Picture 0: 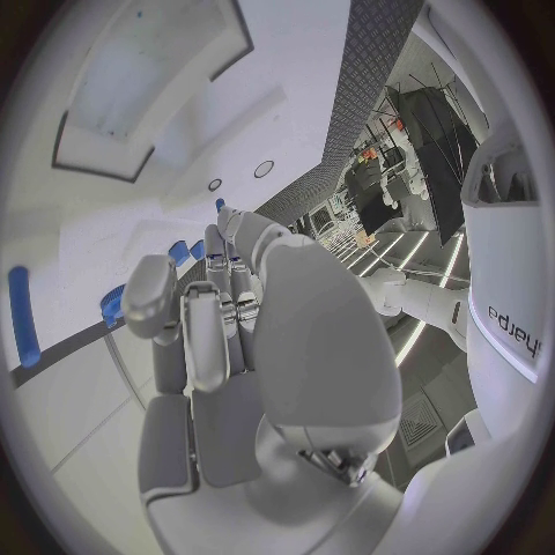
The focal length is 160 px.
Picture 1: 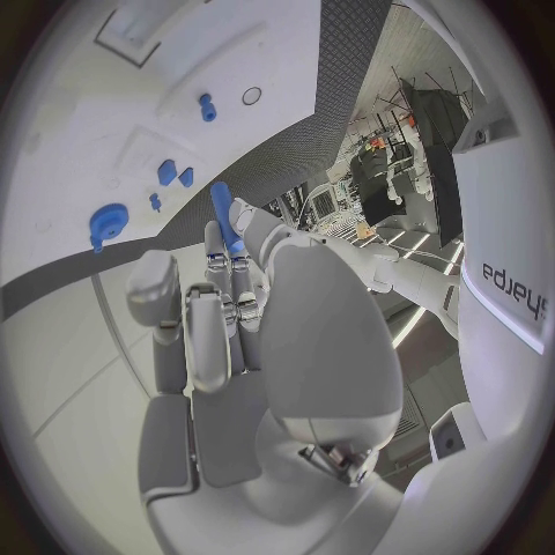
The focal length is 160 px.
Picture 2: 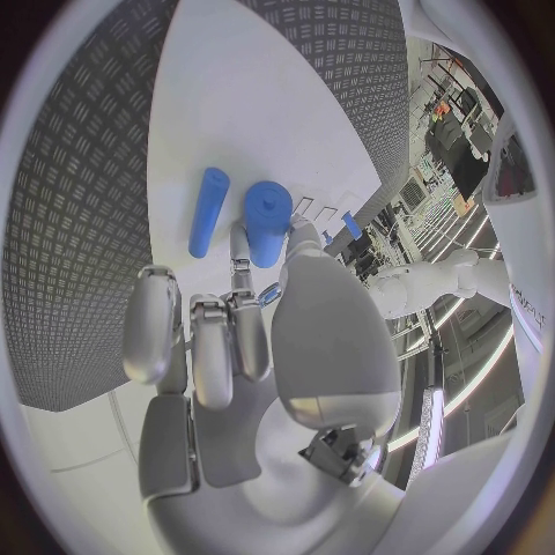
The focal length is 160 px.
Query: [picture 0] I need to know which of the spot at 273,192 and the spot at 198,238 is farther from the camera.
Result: That's the spot at 273,192.
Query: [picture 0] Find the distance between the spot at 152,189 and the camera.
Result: It's 3.2 inches away.
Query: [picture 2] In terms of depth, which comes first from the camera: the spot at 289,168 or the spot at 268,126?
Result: The spot at 268,126.
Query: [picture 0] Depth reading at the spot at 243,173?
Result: Around 5.3 inches.
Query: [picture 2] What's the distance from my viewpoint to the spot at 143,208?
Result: That's 2.6 inches.
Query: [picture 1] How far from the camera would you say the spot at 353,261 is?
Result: 13.5 inches, roughly.
